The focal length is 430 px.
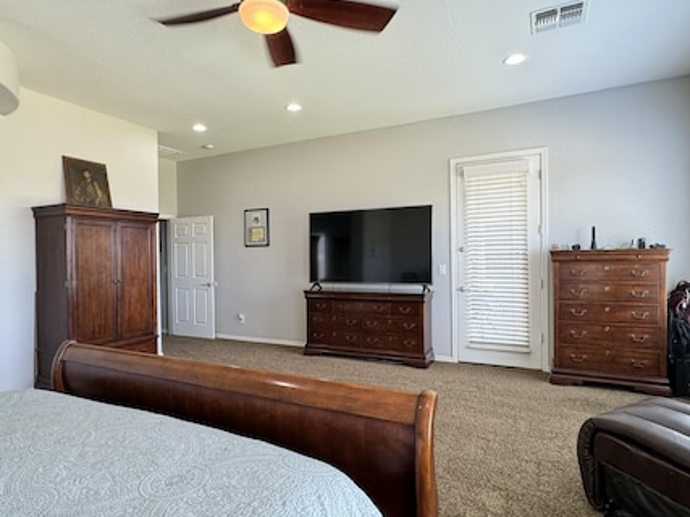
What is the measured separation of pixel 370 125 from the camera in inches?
206

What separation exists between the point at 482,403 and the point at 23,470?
10.8ft

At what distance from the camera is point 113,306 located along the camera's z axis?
3924 mm

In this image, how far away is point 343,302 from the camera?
5.12 metres

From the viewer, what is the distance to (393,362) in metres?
4.90

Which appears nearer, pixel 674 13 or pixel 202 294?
pixel 674 13

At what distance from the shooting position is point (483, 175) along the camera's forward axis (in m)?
4.81

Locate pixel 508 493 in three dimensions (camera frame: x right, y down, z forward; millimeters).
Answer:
(828, 1210, 2225)

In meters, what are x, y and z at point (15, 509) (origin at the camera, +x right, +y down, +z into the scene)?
(-0.69, 0.52, 0.84)

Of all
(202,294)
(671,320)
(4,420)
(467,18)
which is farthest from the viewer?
(202,294)

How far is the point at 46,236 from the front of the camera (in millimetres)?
3748

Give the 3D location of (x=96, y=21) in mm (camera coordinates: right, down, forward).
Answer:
(-1663, -1570, 2766)

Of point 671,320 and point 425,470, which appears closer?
point 425,470

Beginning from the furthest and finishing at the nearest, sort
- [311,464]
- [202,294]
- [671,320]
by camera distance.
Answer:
[202,294], [671,320], [311,464]

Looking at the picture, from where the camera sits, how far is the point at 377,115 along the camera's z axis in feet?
15.9

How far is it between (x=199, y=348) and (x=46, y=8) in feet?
13.9

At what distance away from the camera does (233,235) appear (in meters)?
6.30

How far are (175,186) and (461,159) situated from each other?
443 centimetres

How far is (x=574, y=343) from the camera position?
4.05m

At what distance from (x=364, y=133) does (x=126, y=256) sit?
3.14 meters

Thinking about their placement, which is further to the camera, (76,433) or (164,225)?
(164,225)

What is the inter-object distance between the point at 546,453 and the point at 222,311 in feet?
16.0

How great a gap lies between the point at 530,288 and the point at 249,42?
359 centimetres
